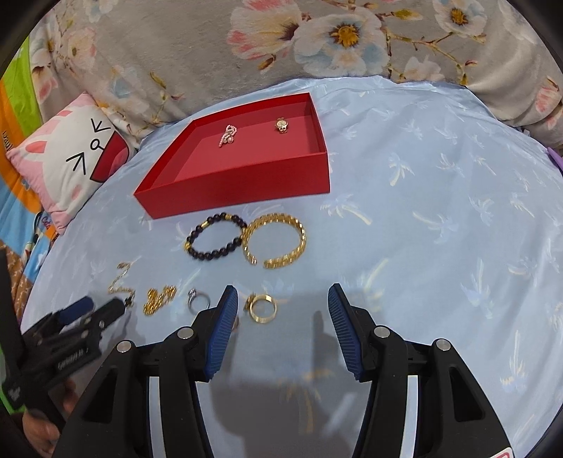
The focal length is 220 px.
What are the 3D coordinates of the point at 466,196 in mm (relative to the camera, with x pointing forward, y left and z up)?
(183, -214, 48)

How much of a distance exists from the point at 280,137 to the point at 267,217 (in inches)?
7.25

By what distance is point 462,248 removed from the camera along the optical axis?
0.486 feet

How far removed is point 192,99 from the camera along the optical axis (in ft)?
1.54

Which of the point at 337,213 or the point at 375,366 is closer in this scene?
the point at 375,366

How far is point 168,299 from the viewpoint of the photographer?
179 millimetres

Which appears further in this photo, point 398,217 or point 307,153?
point 307,153

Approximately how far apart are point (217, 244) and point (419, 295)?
187 millimetres

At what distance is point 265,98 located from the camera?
0.44 m

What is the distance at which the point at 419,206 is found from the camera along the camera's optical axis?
189mm

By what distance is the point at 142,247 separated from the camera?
23.6 cm

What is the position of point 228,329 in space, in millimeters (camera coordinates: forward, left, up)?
(97, 26, -45)

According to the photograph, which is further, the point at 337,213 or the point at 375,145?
the point at 375,145

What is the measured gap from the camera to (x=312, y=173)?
207 millimetres

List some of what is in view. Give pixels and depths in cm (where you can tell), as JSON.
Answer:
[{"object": "red tray", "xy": [246, 183], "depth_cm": 21.8}, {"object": "dark bead bracelet", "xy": [215, 240]}, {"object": "gold bangle", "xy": [276, 241]}]

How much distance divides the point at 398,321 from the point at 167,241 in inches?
9.71

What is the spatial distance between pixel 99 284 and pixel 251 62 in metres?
0.54

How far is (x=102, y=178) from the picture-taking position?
17.73 inches
